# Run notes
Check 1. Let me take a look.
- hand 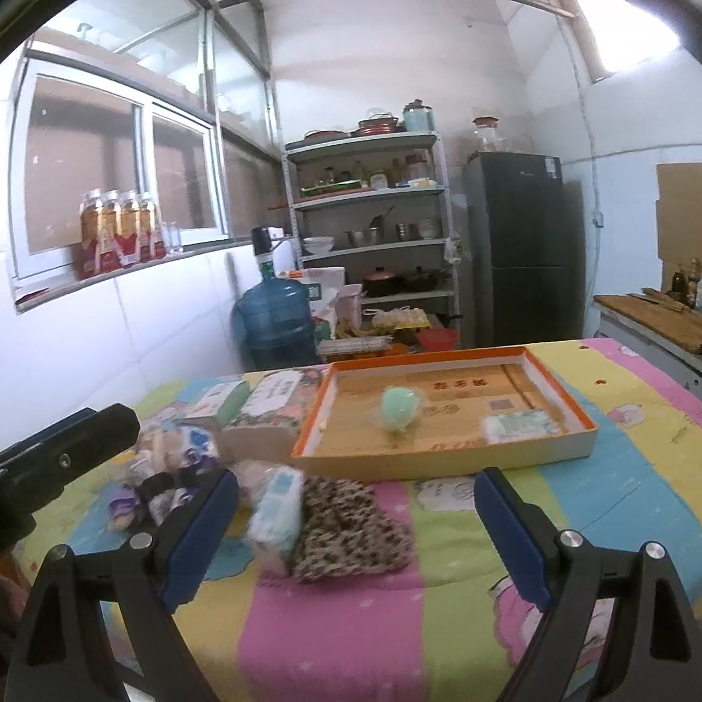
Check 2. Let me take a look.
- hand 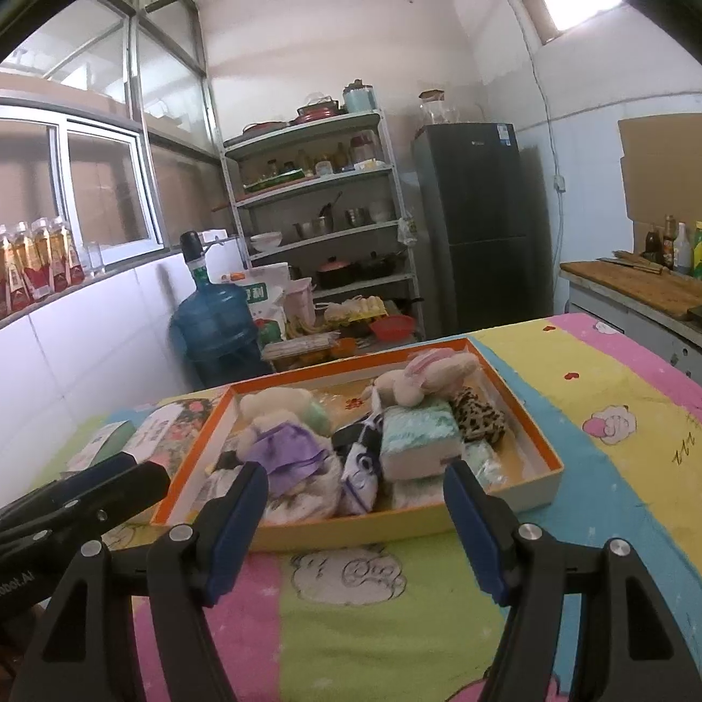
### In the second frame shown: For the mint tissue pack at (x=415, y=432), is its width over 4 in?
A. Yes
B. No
B

